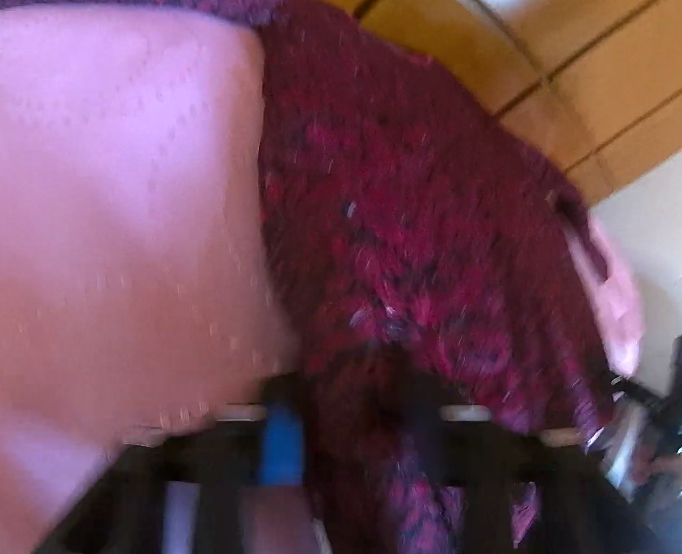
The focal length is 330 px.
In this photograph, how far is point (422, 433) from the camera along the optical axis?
0.076 metres

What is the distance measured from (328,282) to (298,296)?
0.49 inches

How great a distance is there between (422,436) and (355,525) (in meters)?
0.036

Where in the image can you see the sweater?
[407,189]

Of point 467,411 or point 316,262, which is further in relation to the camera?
point 316,262

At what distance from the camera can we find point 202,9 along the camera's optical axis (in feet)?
0.573

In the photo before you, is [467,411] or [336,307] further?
[336,307]

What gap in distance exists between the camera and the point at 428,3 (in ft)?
1.211

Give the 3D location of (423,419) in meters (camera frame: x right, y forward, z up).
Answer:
(0.021, 0.078, -0.037)

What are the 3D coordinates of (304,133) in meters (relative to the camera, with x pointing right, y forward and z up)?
(-0.018, 0.149, 0.069)

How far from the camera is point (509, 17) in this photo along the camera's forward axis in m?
0.394

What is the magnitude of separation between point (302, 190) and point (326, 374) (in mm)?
75

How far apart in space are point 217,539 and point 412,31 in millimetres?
586

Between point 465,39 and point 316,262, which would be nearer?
point 316,262

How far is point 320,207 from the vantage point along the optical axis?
132 millimetres

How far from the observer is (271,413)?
0.078m

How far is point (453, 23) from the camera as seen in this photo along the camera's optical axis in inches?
15.83

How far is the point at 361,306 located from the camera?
0.372 feet
